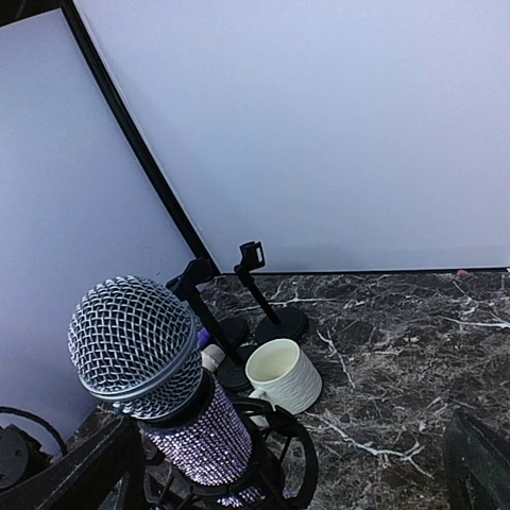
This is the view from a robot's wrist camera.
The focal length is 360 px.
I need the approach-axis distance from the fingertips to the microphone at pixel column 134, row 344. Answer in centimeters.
2.9
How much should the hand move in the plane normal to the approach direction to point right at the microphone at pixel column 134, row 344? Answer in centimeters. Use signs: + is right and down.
-5.6, -0.9
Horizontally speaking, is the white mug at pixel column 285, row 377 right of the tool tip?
No.
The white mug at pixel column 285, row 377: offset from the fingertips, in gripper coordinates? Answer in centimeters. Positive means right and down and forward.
-1.3, 28.2, 31.1
